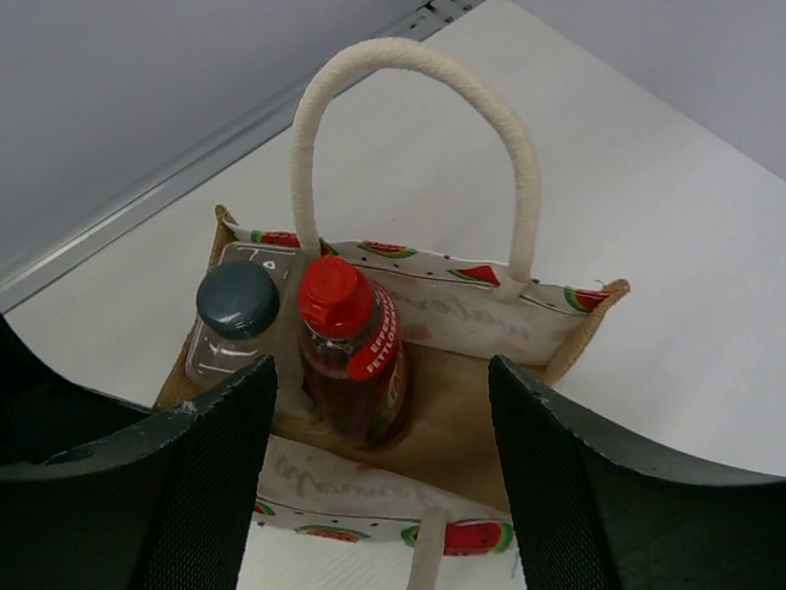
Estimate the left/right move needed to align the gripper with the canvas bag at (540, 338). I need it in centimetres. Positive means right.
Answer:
9.2
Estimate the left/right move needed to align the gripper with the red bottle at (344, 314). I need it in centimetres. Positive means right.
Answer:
-1.6
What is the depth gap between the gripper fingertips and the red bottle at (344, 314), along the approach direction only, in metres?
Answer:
0.039
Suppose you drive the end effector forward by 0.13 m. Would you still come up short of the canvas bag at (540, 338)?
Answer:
no
